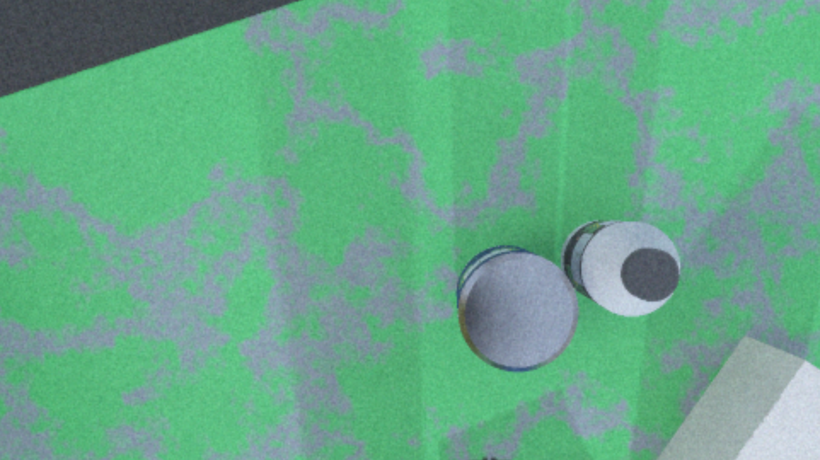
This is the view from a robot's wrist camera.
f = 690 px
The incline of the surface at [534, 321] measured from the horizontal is 0°.
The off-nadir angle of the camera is 4°.
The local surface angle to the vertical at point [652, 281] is 90°.
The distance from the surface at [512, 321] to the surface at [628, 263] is 78 mm.
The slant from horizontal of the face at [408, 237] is 0°.
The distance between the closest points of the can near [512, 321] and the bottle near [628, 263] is 10 mm.
